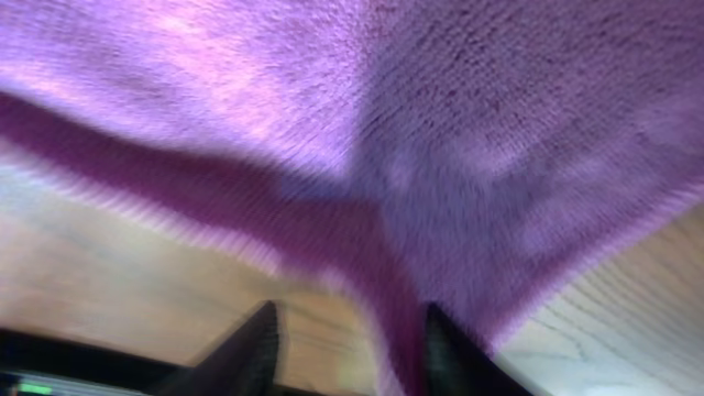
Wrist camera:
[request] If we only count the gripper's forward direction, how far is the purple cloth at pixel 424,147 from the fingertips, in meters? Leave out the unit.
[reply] 0.015
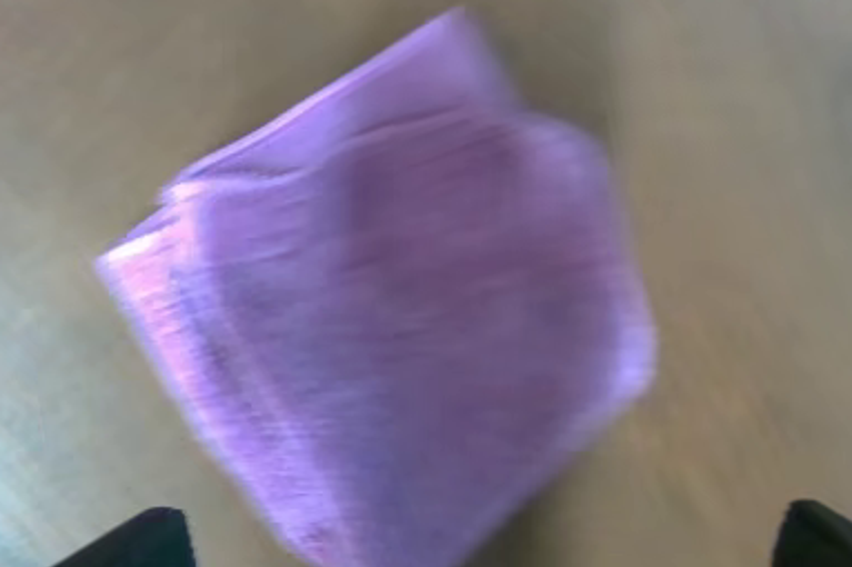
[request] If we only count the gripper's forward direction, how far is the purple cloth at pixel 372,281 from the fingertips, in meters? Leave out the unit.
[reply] 0.143
